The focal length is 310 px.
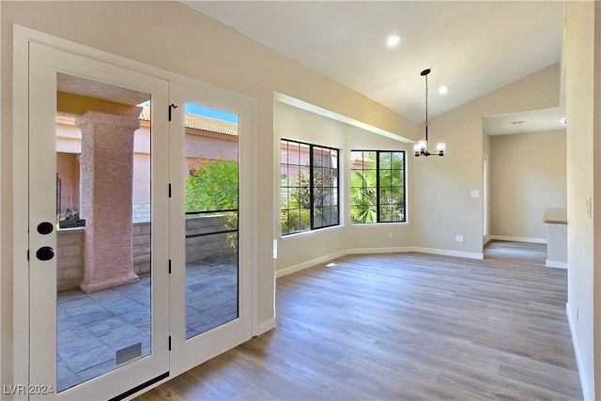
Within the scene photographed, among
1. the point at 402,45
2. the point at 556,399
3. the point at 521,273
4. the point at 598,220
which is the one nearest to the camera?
the point at 598,220

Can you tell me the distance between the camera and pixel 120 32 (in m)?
2.00

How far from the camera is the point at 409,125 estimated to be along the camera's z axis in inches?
257

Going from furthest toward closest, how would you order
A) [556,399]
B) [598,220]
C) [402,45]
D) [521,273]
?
[521,273] → [402,45] → [556,399] → [598,220]

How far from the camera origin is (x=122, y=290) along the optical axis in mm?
2107

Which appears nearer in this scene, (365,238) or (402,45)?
(402,45)

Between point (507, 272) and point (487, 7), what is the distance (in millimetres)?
4025

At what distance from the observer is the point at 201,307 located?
2.55 meters

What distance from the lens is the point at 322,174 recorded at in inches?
238

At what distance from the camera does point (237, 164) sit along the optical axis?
2.76 metres

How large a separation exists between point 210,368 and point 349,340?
1222 millimetres

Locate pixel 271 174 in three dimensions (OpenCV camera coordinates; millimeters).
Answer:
(-292, -268, 3115)

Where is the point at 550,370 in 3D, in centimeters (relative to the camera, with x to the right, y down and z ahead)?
(191, 130, 233)

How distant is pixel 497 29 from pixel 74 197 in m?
4.95

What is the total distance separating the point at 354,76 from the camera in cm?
419

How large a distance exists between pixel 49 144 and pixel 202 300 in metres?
1.55

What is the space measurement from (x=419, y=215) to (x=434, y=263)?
141 centimetres

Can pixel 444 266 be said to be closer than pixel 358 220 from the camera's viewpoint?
Yes

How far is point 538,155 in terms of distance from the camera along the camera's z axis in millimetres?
7855

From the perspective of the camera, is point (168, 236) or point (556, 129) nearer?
point (168, 236)

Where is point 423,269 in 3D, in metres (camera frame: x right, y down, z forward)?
(2.14, 1.20, 5.34)

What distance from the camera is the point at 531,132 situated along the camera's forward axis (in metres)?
7.91

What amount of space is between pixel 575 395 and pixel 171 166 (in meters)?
3.21
